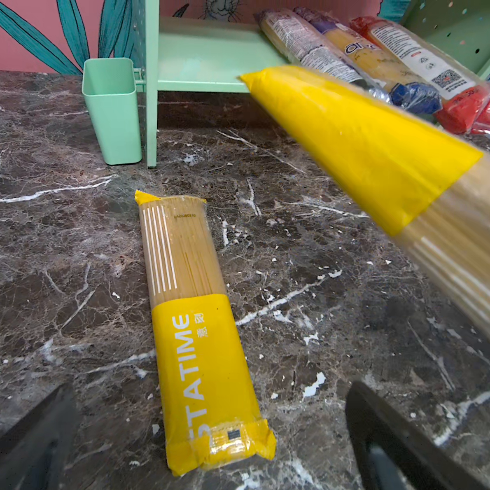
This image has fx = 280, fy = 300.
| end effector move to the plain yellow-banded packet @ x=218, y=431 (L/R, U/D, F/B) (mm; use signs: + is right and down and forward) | [9, 126, 64] |
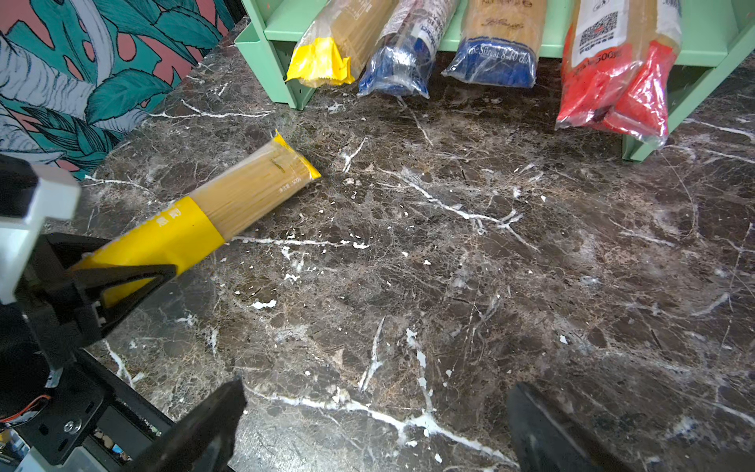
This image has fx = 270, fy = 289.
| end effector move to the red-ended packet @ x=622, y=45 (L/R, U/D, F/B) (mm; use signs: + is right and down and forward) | [181, -122, 167] |
